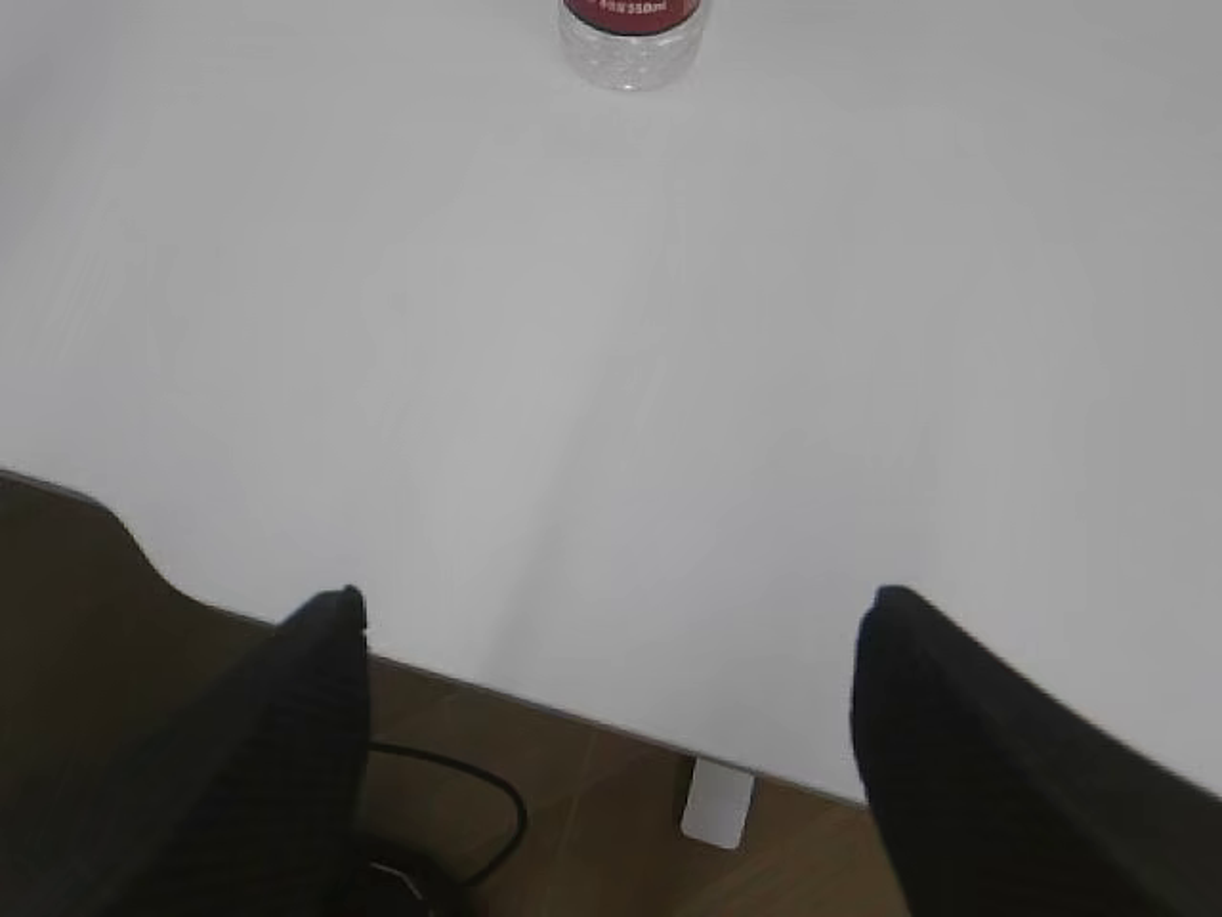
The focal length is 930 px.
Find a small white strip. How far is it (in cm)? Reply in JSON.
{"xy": [720, 801], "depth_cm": 102.6}
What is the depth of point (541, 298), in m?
0.374
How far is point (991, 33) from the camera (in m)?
0.435
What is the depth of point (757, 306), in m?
0.374
